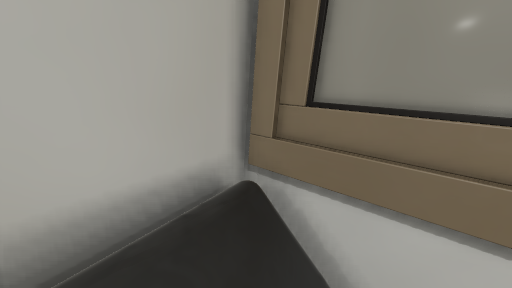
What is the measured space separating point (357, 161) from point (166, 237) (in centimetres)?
20.1

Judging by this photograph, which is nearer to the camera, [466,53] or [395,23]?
[466,53]

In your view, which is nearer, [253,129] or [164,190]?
[164,190]

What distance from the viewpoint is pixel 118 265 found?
0.117 meters

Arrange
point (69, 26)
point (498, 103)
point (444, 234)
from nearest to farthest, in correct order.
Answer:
point (69, 26), point (498, 103), point (444, 234)

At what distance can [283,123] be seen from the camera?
253mm

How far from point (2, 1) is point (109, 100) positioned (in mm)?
64

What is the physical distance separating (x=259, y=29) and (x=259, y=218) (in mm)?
238

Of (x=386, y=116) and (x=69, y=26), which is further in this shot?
(x=386, y=116)

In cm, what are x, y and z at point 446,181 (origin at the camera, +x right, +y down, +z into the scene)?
(17.3, 3.4, 16.4)

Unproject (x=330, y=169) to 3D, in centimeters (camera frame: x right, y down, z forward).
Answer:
(9.1, 3.1, 21.9)

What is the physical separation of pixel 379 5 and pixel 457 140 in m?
0.151

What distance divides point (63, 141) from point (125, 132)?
0.038m

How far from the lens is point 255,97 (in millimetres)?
259

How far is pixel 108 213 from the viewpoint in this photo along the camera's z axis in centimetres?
15.6

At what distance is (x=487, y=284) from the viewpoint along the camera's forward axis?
6.87 inches

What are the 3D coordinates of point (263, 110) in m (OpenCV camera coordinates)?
(0.011, -0.048, 0.256)

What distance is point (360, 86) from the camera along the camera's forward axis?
0.679 feet

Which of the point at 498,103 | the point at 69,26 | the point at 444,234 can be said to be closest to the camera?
the point at 69,26

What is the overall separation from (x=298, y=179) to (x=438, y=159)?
14.1cm

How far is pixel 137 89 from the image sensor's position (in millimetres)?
155

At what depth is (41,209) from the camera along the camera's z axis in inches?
4.81

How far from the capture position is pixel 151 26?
15.4 centimetres
